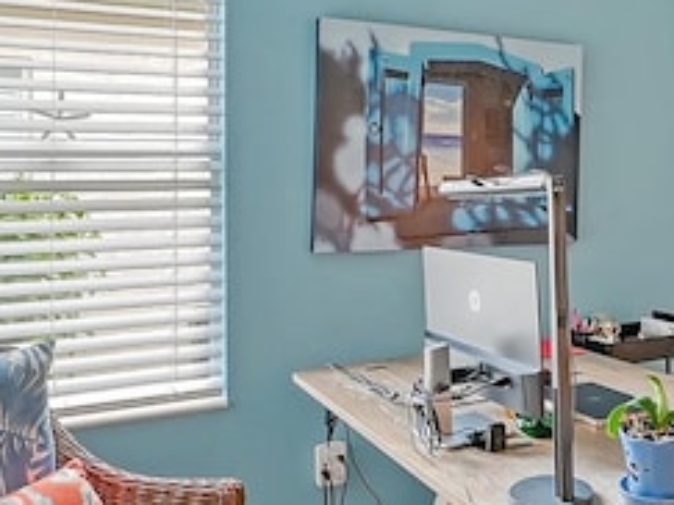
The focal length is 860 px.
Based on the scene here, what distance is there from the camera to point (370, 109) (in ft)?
8.85

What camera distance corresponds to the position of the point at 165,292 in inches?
102

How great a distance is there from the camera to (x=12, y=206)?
2.41 m

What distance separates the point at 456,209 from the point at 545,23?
0.76 meters

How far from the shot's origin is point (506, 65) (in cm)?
285

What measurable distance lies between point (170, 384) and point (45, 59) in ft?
3.15

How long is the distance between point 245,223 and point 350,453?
80cm

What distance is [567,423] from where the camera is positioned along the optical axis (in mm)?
1559

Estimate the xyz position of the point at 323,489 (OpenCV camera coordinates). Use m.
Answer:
(-0.02, 0.72, 2.77)

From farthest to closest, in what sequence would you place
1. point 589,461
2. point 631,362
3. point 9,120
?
point 631,362 > point 9,120 > point 589,461

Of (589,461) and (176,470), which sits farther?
(176,470)

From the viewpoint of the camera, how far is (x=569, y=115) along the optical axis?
2972mm

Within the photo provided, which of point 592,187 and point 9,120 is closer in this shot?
point 9,120

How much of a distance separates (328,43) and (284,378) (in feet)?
3.38

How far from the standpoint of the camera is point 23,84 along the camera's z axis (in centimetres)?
239

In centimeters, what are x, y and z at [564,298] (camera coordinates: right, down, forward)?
(40, 8, 148)

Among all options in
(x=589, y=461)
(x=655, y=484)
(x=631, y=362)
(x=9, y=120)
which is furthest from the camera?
(x=631, y=362)

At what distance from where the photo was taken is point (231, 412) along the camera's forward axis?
2651 millimetres

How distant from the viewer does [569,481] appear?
5.17 feet

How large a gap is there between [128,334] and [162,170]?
464 mm

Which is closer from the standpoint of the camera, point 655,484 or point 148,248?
point 655,484

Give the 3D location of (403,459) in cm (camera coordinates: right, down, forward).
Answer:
(15, 44, 190)

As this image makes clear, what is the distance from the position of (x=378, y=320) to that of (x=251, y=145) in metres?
0.69
